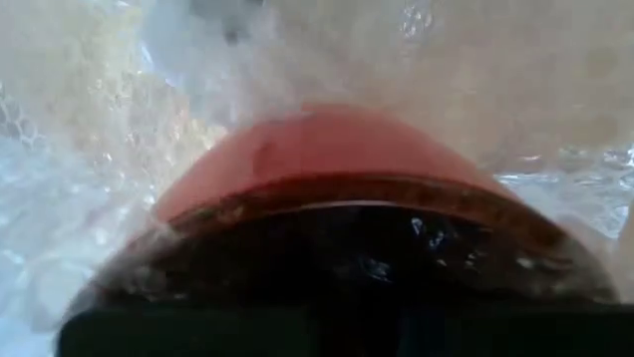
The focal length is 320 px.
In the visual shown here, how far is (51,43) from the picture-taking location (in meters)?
0.134

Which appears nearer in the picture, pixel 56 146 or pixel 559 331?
pixel 559 331

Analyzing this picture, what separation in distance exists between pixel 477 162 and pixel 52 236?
0.200m

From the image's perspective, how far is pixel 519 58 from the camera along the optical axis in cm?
11.2

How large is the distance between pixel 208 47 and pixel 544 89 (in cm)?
12.4

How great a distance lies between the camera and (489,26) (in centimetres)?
11.2

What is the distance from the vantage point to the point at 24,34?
0.135 metres

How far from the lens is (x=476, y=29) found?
0.112 metres

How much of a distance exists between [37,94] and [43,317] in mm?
119

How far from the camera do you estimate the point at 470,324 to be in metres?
0.040

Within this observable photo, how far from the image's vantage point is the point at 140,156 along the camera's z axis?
143 mm

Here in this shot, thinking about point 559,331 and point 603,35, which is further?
point 603,35

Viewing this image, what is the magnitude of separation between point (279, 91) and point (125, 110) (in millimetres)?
68

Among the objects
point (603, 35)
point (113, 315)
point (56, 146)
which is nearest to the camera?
point (113, 315)

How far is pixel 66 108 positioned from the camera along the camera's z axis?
0.140m

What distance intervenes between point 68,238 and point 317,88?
0.145 metres

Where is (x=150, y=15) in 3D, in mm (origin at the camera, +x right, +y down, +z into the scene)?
(-65, -63, 125)

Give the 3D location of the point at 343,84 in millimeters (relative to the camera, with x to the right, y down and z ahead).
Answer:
(10, -36, 122)

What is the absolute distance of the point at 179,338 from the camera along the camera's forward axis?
34 mm

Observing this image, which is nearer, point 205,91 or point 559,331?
point 559,331

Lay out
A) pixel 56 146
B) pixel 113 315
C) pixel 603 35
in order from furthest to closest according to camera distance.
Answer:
pixel 56 146, pixel 603 35, pixel 113 315

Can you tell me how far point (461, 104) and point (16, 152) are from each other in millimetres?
193

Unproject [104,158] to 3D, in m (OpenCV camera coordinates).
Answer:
(-0.096, -0.009, 0.145)
